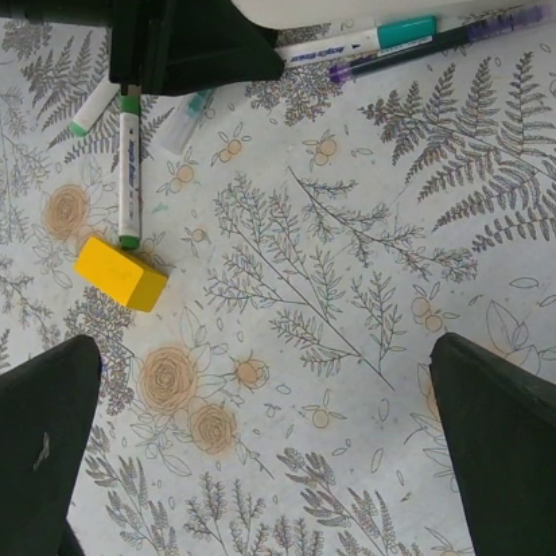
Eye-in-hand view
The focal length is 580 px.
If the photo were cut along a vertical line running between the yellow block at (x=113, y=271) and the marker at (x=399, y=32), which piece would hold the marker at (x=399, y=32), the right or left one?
Right
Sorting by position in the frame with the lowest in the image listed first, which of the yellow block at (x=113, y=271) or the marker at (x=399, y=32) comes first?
The yellow block
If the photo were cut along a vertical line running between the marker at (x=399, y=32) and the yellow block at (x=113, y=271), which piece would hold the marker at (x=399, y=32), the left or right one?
Right
